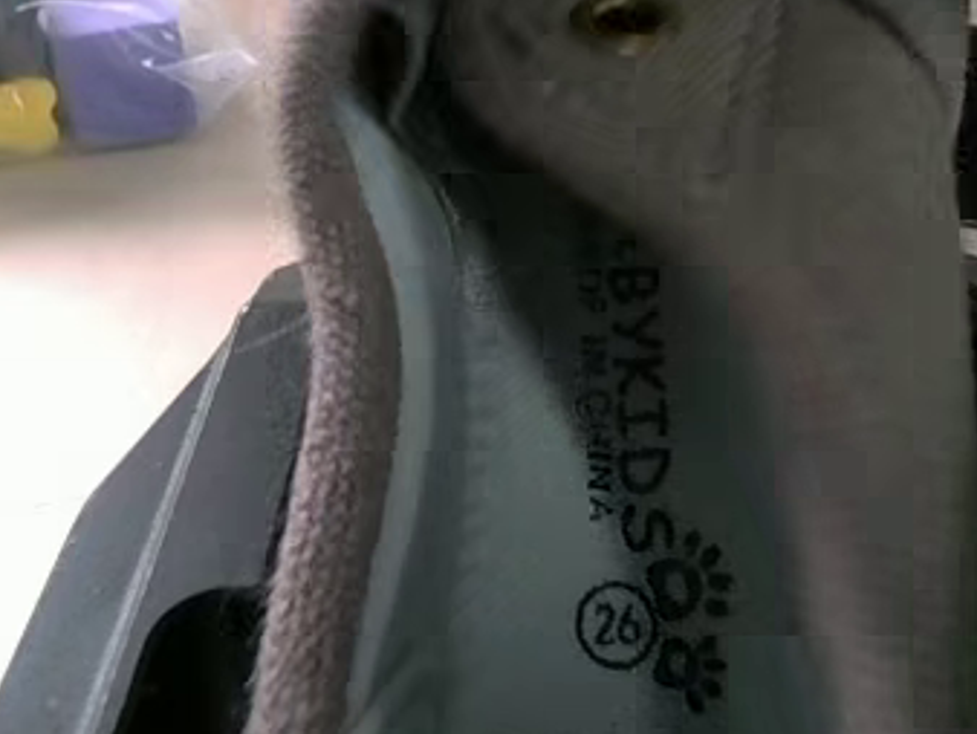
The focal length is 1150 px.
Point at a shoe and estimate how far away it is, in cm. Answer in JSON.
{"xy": [637, 550], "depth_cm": 7.7}
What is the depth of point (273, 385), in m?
0.08
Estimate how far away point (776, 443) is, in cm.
7.3
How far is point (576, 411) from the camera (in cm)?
7.9
